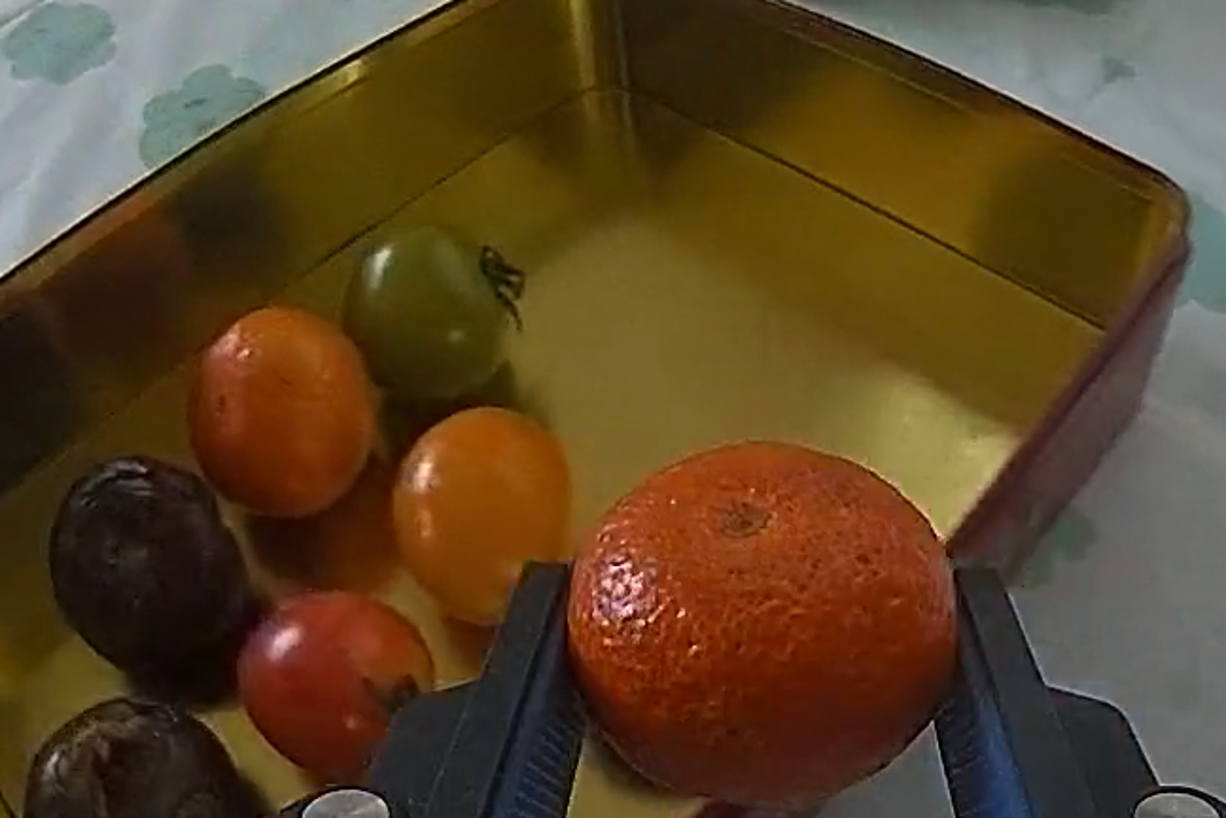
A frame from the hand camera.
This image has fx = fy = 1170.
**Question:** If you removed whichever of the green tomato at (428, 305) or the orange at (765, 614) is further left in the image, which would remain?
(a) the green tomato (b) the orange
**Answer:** (b) the orange

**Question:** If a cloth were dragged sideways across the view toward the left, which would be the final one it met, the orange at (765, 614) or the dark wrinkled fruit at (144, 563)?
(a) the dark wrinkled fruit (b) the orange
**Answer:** (a) the dark wrinkled fruit

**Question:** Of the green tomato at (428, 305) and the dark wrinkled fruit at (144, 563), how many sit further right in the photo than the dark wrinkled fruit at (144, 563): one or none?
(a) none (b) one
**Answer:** (b) one

